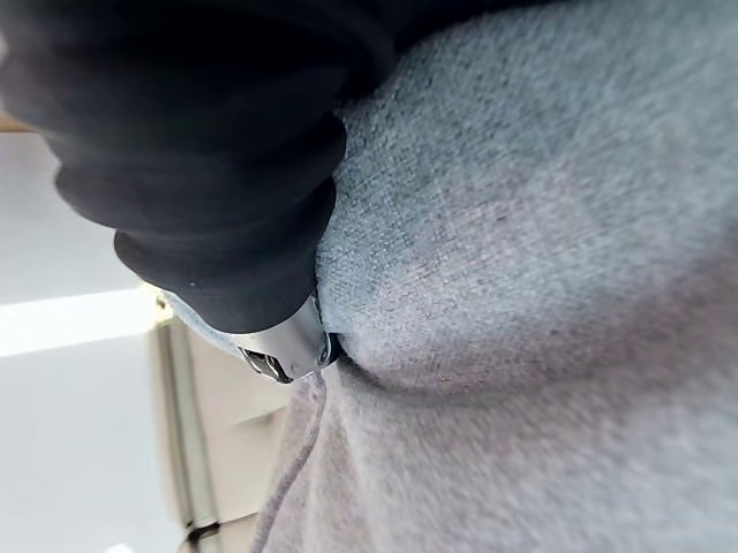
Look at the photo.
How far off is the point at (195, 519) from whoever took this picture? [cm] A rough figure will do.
78

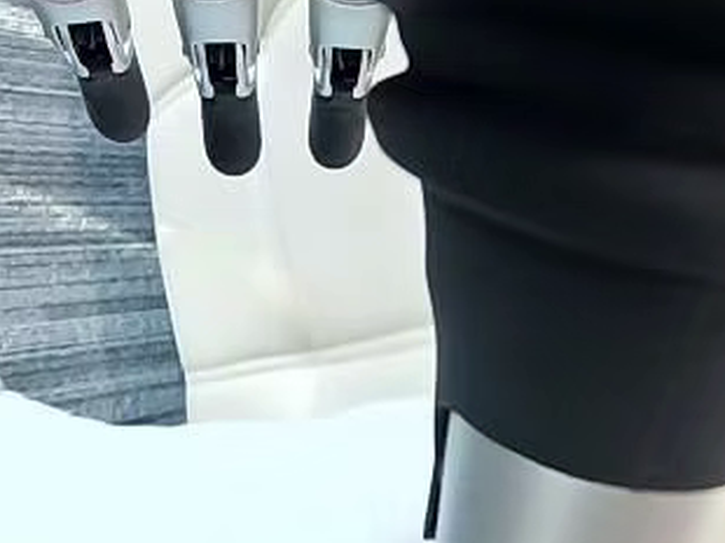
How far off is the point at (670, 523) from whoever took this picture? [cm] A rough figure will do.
7

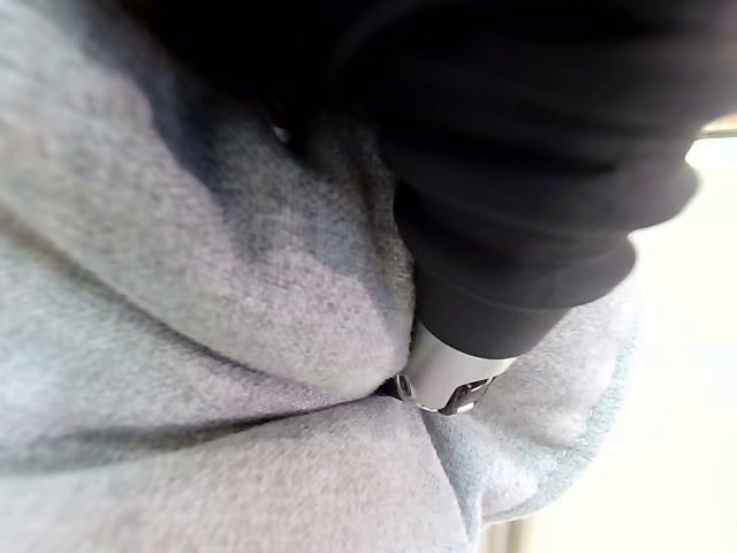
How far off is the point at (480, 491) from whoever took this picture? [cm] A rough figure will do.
11

